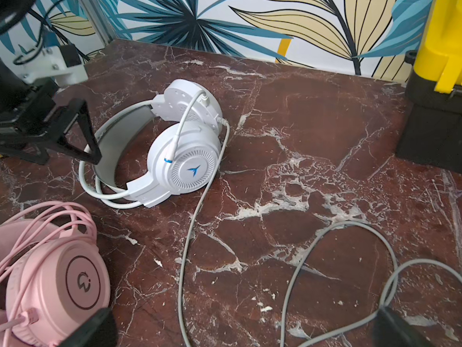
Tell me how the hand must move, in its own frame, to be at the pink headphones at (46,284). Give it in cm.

left 17.2 cm, down 10.3 cm and forward 10.5 cm

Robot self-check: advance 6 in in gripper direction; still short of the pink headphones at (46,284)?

no

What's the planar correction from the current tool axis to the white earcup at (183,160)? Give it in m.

left 0.068 m and down 0.046 m

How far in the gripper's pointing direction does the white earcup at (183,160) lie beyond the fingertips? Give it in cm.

22.8 cm

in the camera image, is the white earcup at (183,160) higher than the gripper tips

yes

